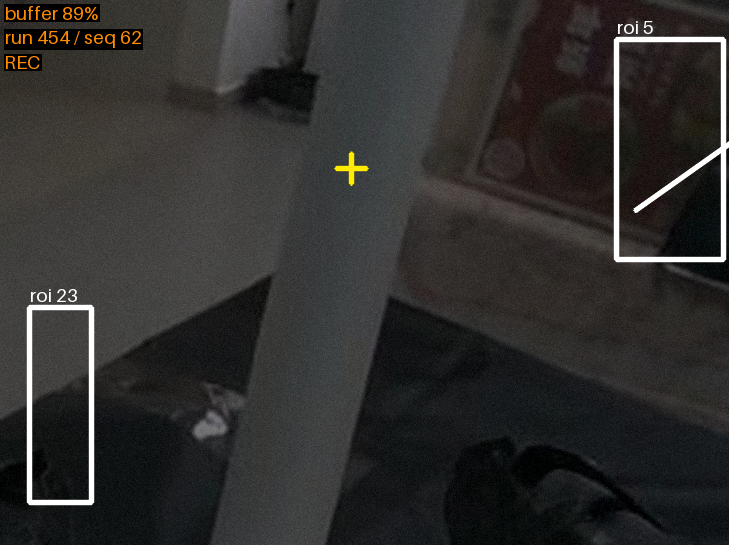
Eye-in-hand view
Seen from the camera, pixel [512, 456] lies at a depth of 0.098 m.
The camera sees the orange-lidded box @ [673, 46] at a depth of 0.979 m.
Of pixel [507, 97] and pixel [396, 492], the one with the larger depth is pixel [507, 97].
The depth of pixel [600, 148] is 1.017 m.
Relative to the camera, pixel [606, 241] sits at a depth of 1.014 m.
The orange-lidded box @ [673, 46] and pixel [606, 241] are 0.161 m apart.
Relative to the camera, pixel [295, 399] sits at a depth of 0.295 m.
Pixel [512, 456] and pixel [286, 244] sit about 0.190 m from each other.
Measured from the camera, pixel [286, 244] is 0.284 m away.
